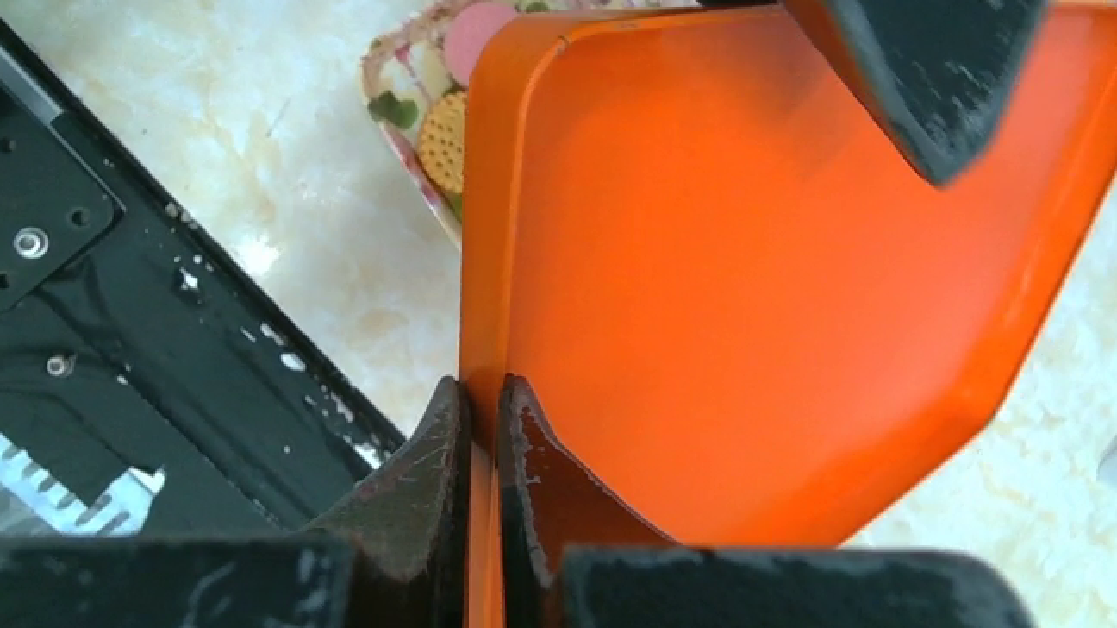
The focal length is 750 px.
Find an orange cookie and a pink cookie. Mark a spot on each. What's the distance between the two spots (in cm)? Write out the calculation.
Orange cookie: at (442, 131), depth ≈ 35.0 cm
Pink cookie: at (471, 16), depth ≈ 35.6 cm
Offset across the image ≈ 5.8 cm
Depth offset = 35.6 - 35.0 = 0.6 cm
Distance = sqrt(offset across the image^2 + depth offset^2) = sqrt(5.8^2 + 0.6^2) = 5.8 cm
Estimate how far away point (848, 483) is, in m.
0.302
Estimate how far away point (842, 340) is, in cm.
24.6
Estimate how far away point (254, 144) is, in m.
0.342
